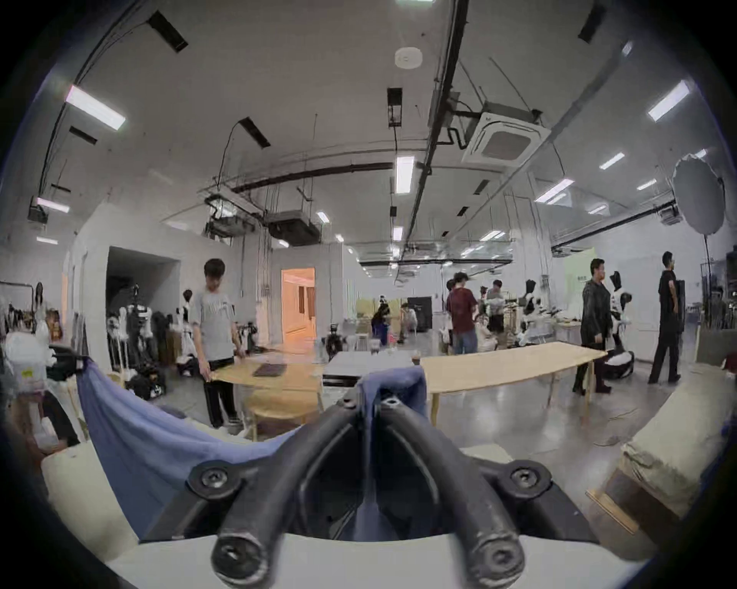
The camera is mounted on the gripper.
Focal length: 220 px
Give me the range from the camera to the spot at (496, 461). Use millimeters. 644 millimeters.
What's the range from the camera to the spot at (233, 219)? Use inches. Depth: 182.2 inches.
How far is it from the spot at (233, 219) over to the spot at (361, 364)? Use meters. I'd say 5.213 meters.
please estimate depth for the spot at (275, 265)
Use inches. It's 255.1 inches away.
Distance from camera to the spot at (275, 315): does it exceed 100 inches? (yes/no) yes
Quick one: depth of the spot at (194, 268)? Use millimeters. About 4188 millimeters.
